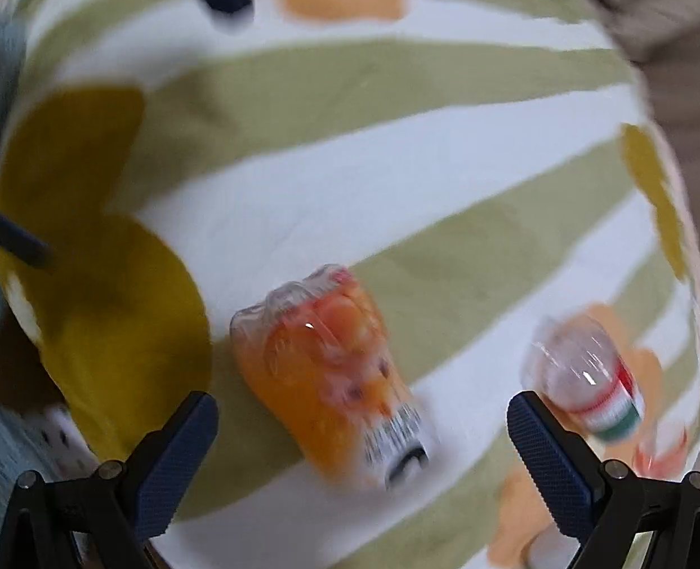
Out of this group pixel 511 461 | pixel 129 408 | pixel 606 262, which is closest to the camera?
pixel 129 408

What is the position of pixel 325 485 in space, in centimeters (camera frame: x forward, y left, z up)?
(12.9, 1.1, -8.3)

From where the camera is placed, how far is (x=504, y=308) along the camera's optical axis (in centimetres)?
17.1

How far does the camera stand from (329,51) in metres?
0.165

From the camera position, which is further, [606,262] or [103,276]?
[606,262]

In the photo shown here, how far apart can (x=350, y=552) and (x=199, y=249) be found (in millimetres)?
146

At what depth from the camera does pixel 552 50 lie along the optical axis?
0.879ft

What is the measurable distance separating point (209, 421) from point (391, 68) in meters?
0.199

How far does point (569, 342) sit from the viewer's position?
7.44 inches

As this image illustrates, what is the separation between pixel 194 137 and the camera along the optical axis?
5.23 inches

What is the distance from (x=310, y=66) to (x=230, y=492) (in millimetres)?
204

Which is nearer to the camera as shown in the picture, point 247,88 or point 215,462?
point 215,462

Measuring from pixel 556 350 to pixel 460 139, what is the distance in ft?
0.450

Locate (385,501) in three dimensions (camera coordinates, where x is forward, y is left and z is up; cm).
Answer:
(13.4, -1.5, -9.6)

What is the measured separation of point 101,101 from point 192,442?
15.8 cm

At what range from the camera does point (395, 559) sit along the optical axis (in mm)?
131

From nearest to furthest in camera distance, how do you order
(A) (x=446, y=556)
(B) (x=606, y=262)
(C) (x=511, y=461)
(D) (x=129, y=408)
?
(D) (x=129, y=408)
(A) (x=446, y=556)
(C) (x=511, y=461)
(B) (x=606, y=262)

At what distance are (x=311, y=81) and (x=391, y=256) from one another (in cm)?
9.9

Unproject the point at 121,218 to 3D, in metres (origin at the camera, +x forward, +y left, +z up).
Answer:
(0.120, 0.094, 0.028)

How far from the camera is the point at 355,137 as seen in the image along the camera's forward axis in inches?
6.22

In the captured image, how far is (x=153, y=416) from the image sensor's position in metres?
0.115

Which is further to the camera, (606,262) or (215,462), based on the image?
(606,262)

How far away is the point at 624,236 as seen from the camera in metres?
0.240
